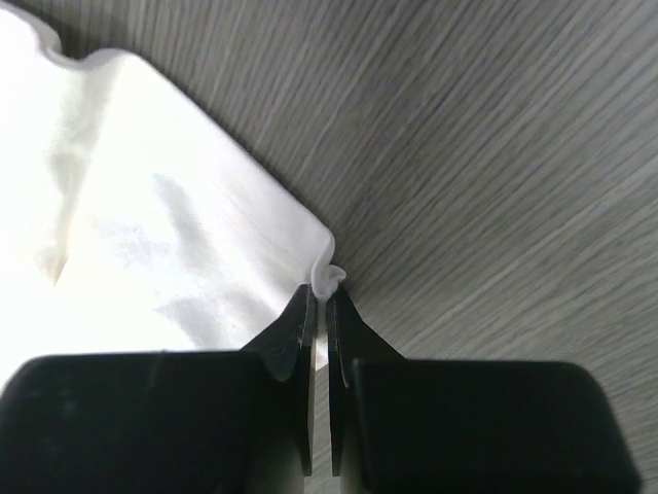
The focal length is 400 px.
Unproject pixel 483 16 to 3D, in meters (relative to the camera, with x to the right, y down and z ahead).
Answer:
(0.034, -0.052, 0.090)

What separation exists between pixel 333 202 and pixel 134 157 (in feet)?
0.252

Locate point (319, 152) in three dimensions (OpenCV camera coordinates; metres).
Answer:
(-0.003, -0.028, 0.122)

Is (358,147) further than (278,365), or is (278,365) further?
(358,147)

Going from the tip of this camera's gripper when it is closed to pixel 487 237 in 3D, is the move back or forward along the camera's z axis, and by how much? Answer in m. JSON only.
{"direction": "back", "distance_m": 0.032}

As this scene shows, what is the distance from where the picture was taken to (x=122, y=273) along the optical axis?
0.600 feet

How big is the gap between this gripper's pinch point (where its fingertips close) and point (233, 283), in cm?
4.0

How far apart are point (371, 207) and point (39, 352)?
0.250 m

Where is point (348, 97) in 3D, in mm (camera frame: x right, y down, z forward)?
(5, -41, 110)

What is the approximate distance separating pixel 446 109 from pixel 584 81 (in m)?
0.030

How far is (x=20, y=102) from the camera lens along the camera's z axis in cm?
14.4

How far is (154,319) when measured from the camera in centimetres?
19.5

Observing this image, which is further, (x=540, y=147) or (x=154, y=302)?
(x=154, y=302)

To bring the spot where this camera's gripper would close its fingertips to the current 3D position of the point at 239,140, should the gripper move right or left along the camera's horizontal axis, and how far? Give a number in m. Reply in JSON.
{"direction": "left", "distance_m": 0.027}

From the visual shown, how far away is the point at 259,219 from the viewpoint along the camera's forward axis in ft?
0.466

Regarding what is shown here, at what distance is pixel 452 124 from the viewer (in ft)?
0.341

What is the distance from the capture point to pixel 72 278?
7.81 inches

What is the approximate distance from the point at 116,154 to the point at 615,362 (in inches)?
7.28

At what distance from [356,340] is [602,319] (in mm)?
81

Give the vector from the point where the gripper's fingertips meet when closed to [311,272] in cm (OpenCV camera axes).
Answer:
(-0.4, -0.8, 0.1)

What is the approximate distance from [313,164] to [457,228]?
0.157ft

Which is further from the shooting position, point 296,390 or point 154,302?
point 154,302

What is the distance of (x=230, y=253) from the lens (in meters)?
0.155

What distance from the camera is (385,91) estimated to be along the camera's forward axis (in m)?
0.106

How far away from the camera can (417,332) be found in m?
0.149

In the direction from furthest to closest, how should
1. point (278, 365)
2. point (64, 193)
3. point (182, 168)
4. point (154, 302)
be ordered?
1. point (154, 302)
2. point (64, 193)
3. point (182, 168)
4. point (278, 365)

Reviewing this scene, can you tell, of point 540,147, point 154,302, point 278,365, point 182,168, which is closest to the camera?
point 278,365
